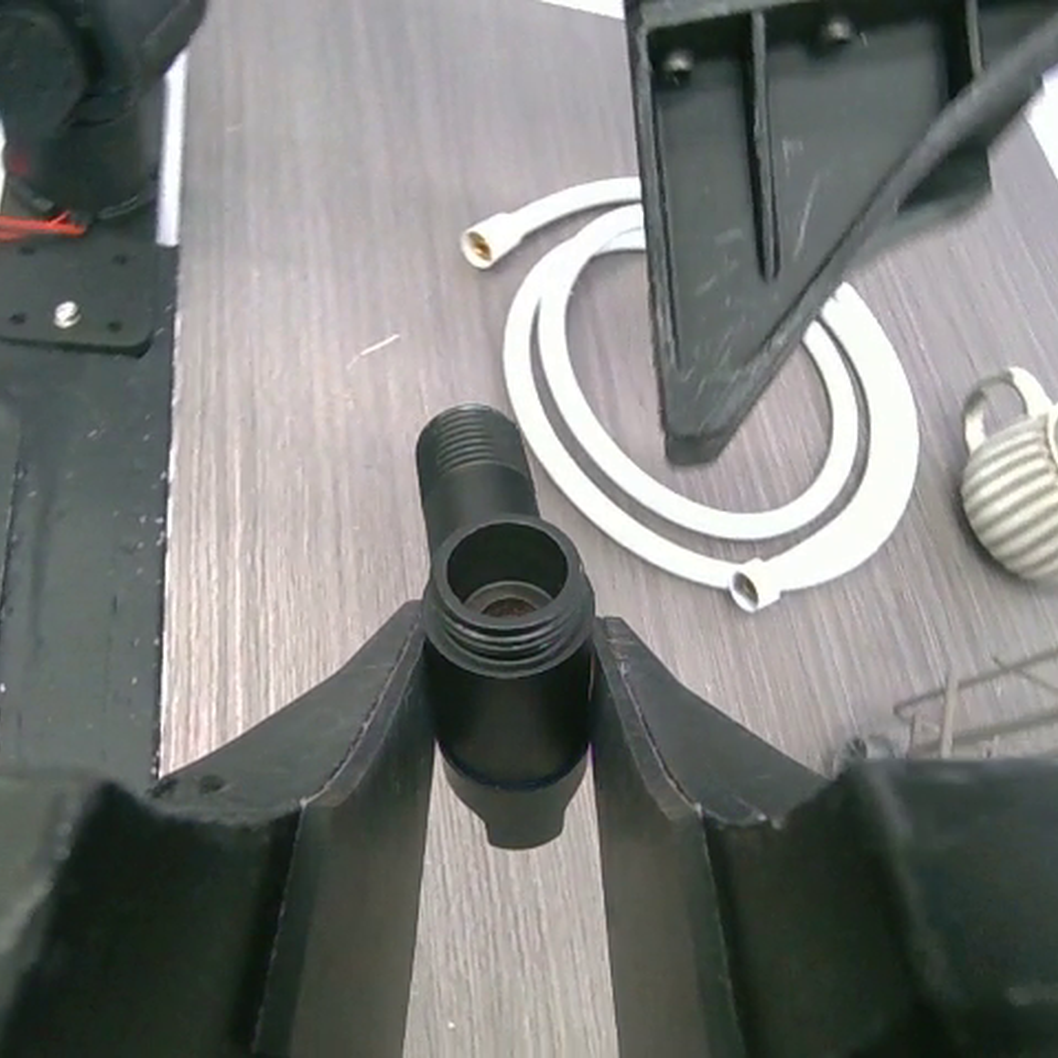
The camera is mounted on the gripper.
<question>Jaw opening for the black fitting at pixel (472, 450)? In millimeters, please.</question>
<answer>24 mm</answer>
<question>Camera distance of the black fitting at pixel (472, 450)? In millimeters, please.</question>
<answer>148 mm</answer>
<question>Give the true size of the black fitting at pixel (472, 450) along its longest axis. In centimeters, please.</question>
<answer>7.6 cm</answer>
